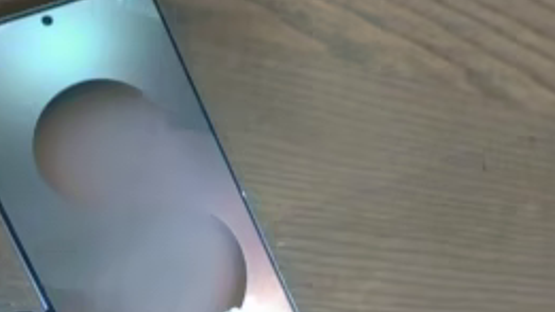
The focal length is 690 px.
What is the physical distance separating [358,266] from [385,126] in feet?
0.21

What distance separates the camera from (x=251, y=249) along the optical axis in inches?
10.70

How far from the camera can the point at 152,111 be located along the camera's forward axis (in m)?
0.26

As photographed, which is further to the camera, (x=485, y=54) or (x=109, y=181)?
(x=485, y=54)

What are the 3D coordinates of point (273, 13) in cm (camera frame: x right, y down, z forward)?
(-0.1, -6.1, 29.5)

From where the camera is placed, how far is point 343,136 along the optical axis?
1.002 feet

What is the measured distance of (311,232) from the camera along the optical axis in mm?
295

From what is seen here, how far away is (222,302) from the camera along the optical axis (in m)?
0.27

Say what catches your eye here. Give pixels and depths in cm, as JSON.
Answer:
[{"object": "phone", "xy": [115, 196], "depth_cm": 25.4}]

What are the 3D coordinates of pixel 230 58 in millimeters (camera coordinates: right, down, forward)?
(-18, -40, 285)

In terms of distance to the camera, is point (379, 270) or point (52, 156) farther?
point (379, 270)

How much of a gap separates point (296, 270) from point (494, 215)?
11.4 centimetres

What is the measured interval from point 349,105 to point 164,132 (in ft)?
0.29

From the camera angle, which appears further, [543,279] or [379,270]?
[543,279]

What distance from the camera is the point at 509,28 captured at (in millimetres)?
356

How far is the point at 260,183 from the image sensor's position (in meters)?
0.29

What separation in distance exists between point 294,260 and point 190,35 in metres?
0.10

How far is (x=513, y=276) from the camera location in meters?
0.34
